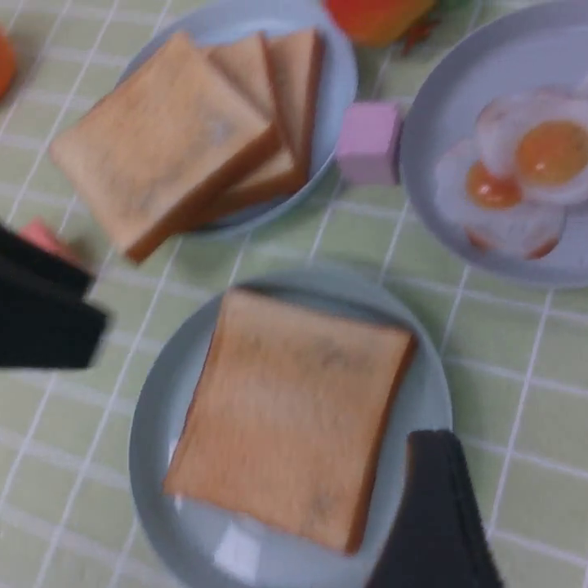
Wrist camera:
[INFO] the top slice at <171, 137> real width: 116 mm.
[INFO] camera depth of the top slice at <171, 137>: 462 mm.
